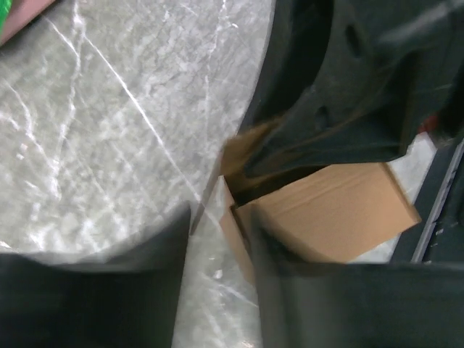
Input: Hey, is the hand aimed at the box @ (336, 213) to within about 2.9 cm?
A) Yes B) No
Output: B
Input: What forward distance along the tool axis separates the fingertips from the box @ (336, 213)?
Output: 0.4 in.
